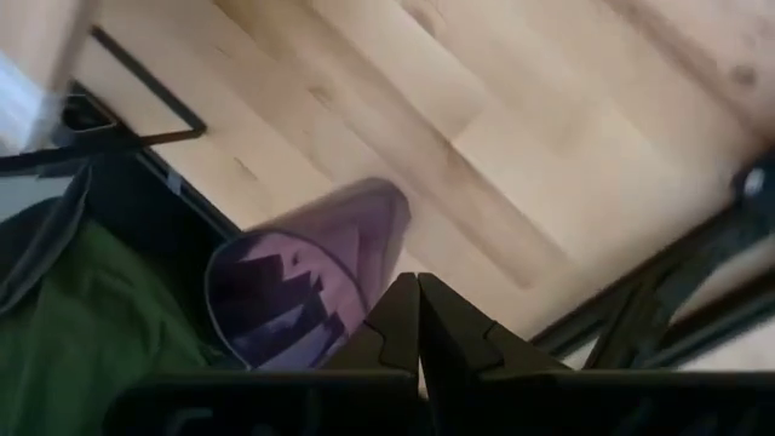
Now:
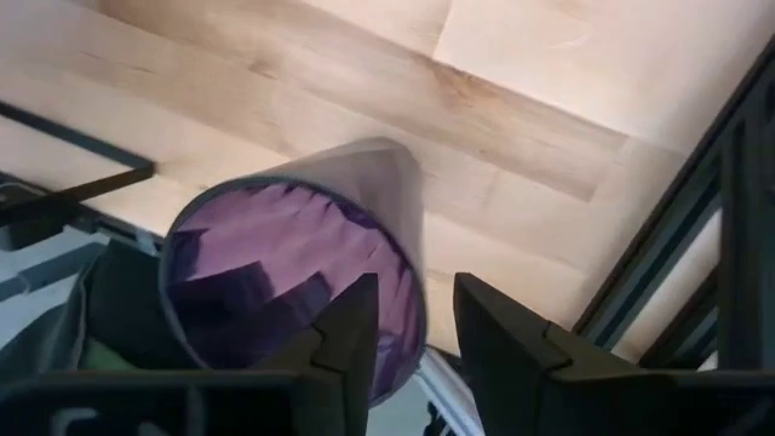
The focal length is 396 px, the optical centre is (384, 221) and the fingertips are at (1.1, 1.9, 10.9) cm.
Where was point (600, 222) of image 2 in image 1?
[525, 307]
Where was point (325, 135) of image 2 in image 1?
[346, 161]
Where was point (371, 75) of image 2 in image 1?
[399, 133]
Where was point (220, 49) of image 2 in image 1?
[291, 66]
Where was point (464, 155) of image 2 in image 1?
[446, 220]
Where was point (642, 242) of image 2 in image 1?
[542, 339]
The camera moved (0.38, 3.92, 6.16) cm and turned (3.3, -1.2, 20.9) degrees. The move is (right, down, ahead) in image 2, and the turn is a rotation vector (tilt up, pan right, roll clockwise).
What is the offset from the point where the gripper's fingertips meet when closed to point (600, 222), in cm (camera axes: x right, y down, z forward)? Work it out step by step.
Same point in image 1: (525, 307)
Lens distortion: small
Corrected for the turn = (525, 307) rotated by (-3.3, 1.2, -20.9) degrees = (562, 273)
Disparity in y = 273 − 222 = 51 px
Pixels from centre = 273 − 221 = 52 px
Depth = (focal length × move down − pixels from centre × move ahead) ÷ disparity = (396 × 3.92 − 52 × 6.16) ÷ 51 = (1552.32 − 320.32) ÷ 51 = 1232 ÷ 51 = 24.2 cm
Right of the camera ≈ 13.4 cm
Down from the camera ≈ 0.0 cm
Offset = (right, down, depth) − fingertips = (13.4, 0.0, 24.2) − (1.1, 1.9, 10.9) = (12.3, -1.9, 13.3) cm
Between the fingers? no
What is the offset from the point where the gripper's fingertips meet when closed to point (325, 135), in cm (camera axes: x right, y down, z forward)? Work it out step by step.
Same point in image 1: (346, 161)
Lens distortion: small
Corrected for the turn = (346, 161) rotated by (-3.3, 1.2, -20.9) degrees = (340, 200)
Disparity in y = 200 − 135 = 65 px
Pixels from centre = 200 − 221 = -21 px
Depth = (focal length × move down − pixels from centre × move ahead) ÷ disparity = (396 × 3.92 − (-21) × 6.16) ÷ 65 = (1552.32 − (-129.36)) ÷ 65 = 1681.68 ÷ 65 = 25.9 cm
Right of the camera = (x − centre x) × depth ÷ focal length = (325 − 384) × 25.9 ÷ 396 = -3.9 cm
Down from the camera = (y − centre y) × depth ÷ focal length = (135 − 221) × 25.9 ÷ 396 = -5.6 cm
Offset = (right, down, depth) − fingertips = (-3.9, -5.6, 25.9) − (1.1, 1.9, 10.9) = (-5.0, -7.5, 15.0) cm
Between the fingers? no
